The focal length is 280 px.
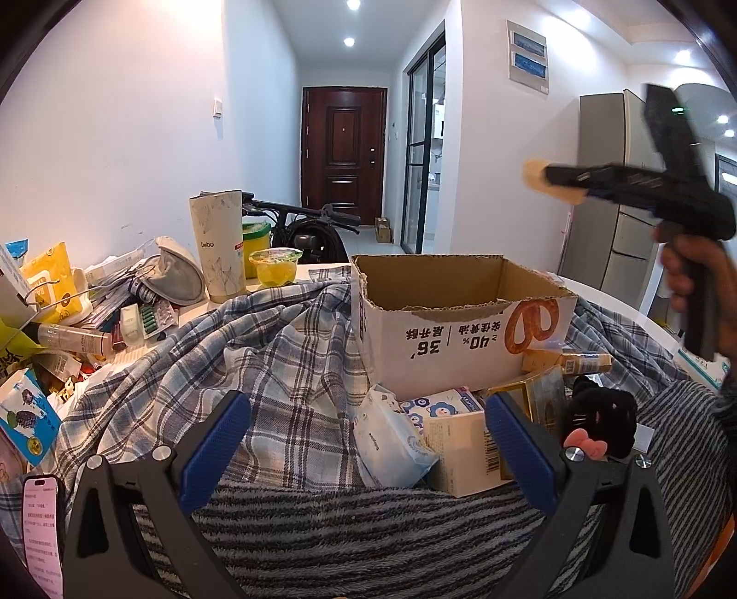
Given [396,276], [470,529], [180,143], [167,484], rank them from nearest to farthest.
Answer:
[167,484]
[470,529]
[396,276]
[180,143]

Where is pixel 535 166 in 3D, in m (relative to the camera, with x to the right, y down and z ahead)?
(0.147, -0.127, 0.193)

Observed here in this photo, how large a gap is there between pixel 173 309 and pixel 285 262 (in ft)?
0.65

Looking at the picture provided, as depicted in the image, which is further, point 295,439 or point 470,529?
point 295,439

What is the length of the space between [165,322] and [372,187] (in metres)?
4.06

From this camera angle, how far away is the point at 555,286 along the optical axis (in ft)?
0.87

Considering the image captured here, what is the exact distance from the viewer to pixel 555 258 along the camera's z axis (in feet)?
5.57

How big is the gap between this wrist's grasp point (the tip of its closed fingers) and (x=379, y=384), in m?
0.10

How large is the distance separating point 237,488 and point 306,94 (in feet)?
14.58

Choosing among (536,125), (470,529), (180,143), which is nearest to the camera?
(470,529)

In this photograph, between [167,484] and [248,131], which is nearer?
[167,484]

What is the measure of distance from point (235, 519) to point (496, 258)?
1.245 feet

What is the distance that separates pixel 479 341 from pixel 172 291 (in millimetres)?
428

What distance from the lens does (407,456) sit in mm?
152

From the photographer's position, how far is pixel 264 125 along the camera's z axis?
172.2 centimetres

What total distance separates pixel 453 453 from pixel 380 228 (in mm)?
3533

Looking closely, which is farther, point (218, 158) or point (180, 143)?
point (218, 158)

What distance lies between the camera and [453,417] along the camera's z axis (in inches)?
6.15

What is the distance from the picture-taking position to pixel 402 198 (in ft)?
10.21

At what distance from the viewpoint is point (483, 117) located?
126.1 cm

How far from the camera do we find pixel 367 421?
0.19 m

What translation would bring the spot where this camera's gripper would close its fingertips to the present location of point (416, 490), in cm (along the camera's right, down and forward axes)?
(2.8, 6.6, 0.5)

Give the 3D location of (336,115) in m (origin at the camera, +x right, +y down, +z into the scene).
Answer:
(-0.449, -2.797, 3.330)

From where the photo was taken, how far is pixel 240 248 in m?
0.40

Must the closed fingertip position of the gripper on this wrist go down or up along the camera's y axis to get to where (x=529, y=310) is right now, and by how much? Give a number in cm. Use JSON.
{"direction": "up", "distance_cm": 3.6}

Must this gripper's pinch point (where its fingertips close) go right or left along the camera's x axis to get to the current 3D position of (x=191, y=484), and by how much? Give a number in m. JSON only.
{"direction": "left", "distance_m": 0.048}

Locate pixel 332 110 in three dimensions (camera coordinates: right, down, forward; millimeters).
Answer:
(-514, -2862, 3288)
